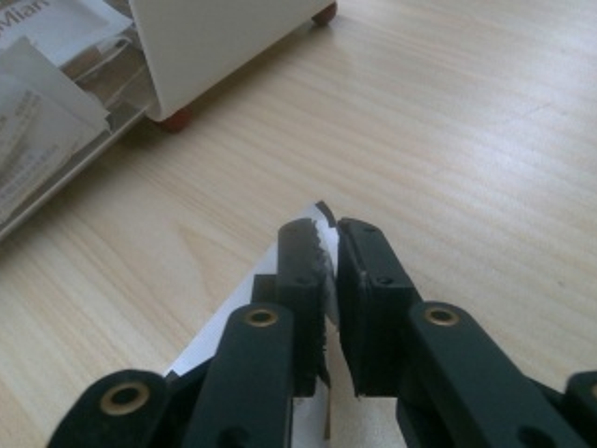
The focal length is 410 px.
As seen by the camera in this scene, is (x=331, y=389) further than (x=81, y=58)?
No

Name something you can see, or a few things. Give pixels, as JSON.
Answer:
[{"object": "white sachet", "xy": [236, 312]}]

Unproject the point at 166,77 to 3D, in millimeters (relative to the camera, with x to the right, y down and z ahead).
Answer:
(-49, -54, 149)

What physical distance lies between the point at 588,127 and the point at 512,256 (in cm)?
9.0

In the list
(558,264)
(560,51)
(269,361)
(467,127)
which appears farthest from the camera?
(560,51)

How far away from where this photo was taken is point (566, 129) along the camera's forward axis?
7.19 inches

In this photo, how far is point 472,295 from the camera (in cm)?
13.0

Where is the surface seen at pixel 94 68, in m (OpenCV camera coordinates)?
(-0.066, -0.050, 0.128)

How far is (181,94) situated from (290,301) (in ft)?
0.377

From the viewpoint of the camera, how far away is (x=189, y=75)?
158 millimetres

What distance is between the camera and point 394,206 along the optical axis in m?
0.154

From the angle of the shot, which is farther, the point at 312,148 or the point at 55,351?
the point at 312,148

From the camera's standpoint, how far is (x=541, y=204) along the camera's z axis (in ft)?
0.508

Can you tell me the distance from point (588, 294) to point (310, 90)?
14.2 cm

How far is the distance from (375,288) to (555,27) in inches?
10.02

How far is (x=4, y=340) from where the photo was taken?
12.0cm

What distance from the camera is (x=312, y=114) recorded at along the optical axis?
189 mm

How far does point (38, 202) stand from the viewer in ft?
0.437
